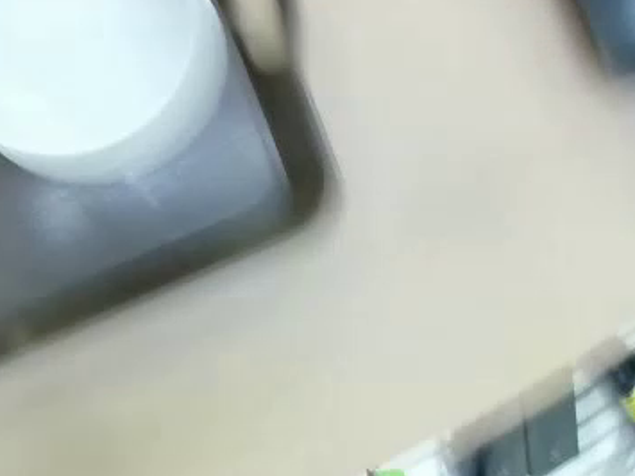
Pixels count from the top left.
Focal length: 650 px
Q1. Is the surface at 176,210 at less than 20 cm from the camera? Answer yes or no.
A1. no

Q2. Between the table at 480,226 and the surface at 104,407, how far is it in cm? A rough figure will do. Tell me briefly.
A2. Approximately 24 cm.

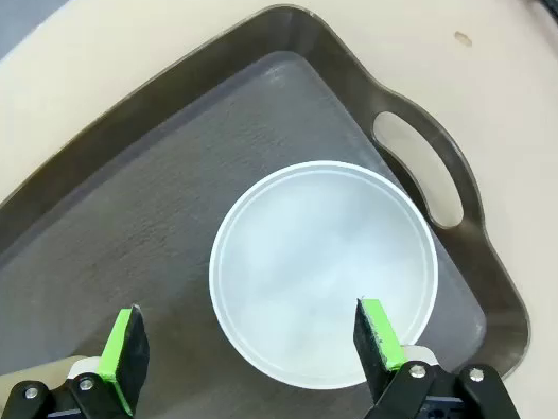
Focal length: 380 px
Q3. Is the brown tray at 158,154 at less than 11 cm from the camera? Answer yes or no.
A3. no

Q4. Between the surface at 215,364 and the surface at 63,92, how far is it in cm? A rough figure will do. Tell me briefly.
A4. Approximately 24 cm.

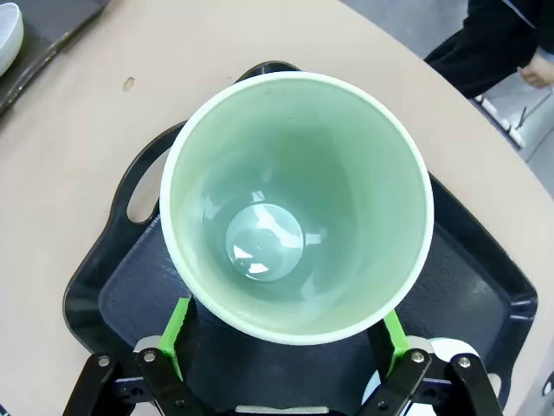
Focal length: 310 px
Q5. Is the surface at 441,346 at less than 38 cm from the camera? Answer yes or no.
A5. yes

Q6. Between the brown tray at 51,25 and the surface at 422,20, how far is it in cm? A rough figure will do. Tell me briefly.
A6. Approximately 174 cm.

